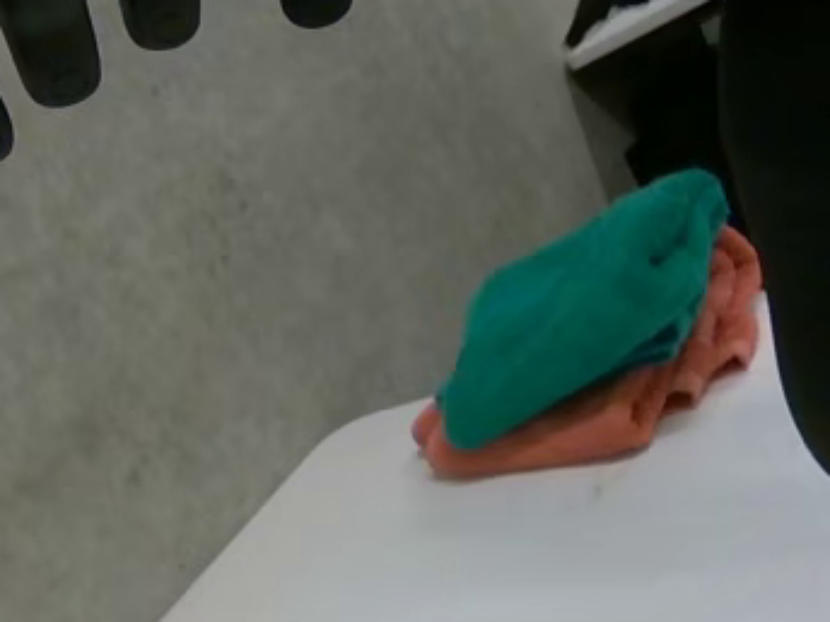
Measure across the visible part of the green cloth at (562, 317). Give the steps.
True size ≈ 19.3 cm
Edges: (453, 369), (710, 247)
Size in pixels = sqrt((710 - 453)^2 + (369 - 247)^2) = 284 px
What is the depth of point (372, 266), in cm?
112.2
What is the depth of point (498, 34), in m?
1.512
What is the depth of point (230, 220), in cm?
96.6
